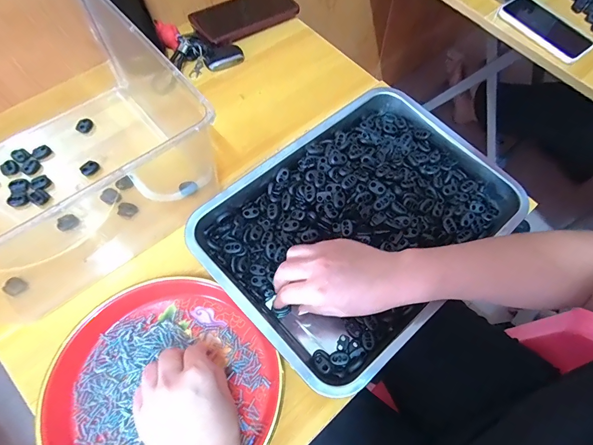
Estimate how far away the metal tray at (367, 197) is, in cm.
40.3
